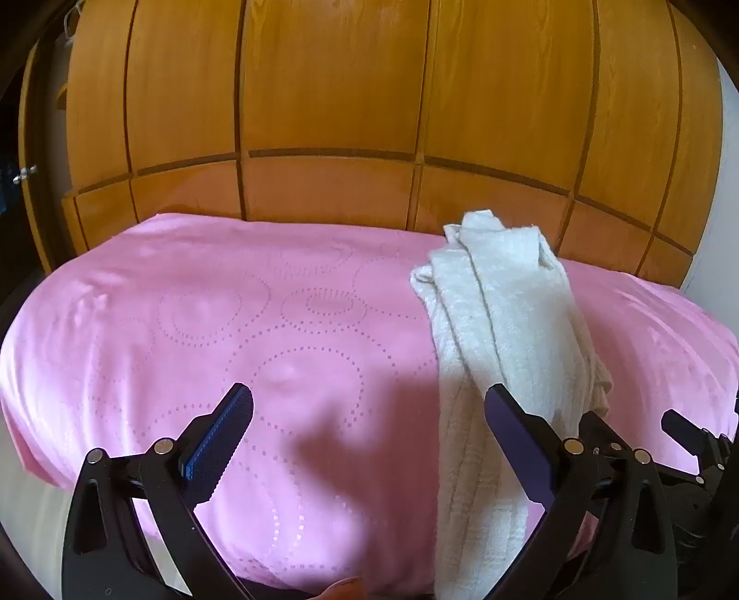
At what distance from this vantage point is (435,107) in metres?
0.35

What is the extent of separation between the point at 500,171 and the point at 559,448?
18.36 inches

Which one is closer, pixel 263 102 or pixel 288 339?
pixel 288 339

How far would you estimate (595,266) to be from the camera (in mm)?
512

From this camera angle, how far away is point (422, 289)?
12.03 inches

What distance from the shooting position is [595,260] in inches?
19.75

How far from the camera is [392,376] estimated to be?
0.704 ft

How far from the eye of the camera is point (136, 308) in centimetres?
25.4

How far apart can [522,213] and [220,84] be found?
595 mm

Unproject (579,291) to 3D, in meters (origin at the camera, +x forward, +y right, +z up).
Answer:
(0.395, 0.364, 0.023)

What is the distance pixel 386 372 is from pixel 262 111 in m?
0.45

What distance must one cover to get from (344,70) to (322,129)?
109 millimetres

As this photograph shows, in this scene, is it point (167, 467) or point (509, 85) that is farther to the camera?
point (509, 85)

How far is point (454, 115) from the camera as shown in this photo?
35.6 centimetres

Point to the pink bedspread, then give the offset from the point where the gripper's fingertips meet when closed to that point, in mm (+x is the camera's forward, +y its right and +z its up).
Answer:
(231, 314), offset (123, -136, 26)

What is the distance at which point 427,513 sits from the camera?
13.8 centimetres

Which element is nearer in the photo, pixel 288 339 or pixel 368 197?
pixel 288 339

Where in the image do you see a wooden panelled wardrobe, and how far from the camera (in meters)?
(332,91), 0.344 meters

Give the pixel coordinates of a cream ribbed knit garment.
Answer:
(503,333)

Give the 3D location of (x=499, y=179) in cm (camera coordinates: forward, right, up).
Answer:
(41.7, 22.2, 21.8)
